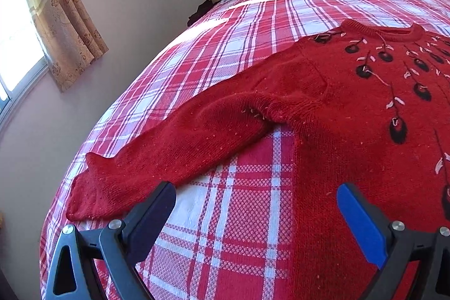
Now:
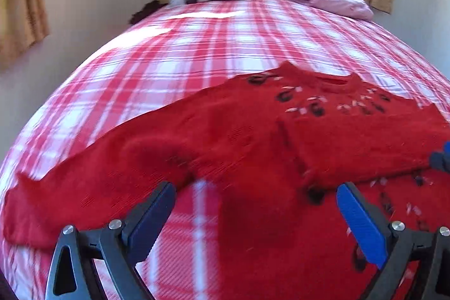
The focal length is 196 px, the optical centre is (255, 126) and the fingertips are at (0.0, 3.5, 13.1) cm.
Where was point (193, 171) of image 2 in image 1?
[272, 120]
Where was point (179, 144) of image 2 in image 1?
[254, 100]
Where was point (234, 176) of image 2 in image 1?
[312, 120]
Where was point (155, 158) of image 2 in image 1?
[231, 116]
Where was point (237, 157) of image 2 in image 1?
[313, 103]
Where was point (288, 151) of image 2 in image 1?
[364, 93]
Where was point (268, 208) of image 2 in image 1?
[348, 149]
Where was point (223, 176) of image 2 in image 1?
[302, 121]
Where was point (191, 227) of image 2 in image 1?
[267, 176]
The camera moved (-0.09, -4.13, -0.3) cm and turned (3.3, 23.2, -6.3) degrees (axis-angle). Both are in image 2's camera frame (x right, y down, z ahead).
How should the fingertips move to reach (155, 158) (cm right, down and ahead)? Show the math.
Match in image 1: (231, 116)
Lens distortion: too large to triangulate
Depth by eye ~ 18.0 cm
Right of the camera ~ -10.3 cm
Down from the camera ~ 3.3 cm
Offset = (right, down, depth) - fingertips = (-10.3, 3.3, 18.0) - (0.0, 3.5, 13.1) = (-10.3, -0.2, 4.9) cm
Between the fingers? no
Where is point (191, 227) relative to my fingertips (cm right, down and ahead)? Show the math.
Match in image 1: (267, 176)
Lens distortion: too large to triangulate
Depth by eye ~ 14.9 cm
Right of the camera ~ -5.6 cm
Down from the camera ~ 8.9 cm
Offset = (right, down, depth) - fingertips = (-5.6, 8.9, 14.9) - (0.0, 3.5, 13.1) = (-5.6, 5.4, 1.8) cm
Between the fingers? no
